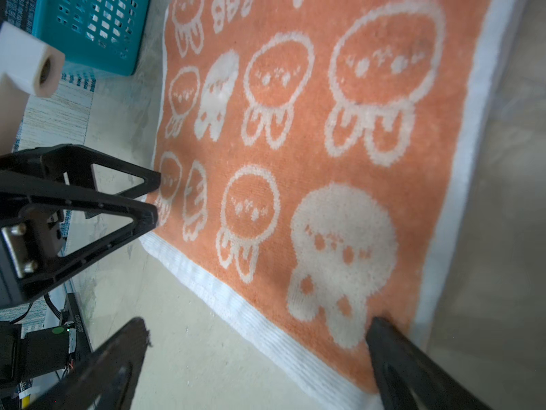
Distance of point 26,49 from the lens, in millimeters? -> 126 mm.
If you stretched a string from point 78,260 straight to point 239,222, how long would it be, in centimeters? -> 10.2 cm.
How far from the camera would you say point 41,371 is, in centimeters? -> 31.9 cm.
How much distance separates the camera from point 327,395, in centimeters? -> 11.3 cm.
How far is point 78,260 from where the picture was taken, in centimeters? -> 13.7 cm.
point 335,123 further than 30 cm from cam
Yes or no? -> No.
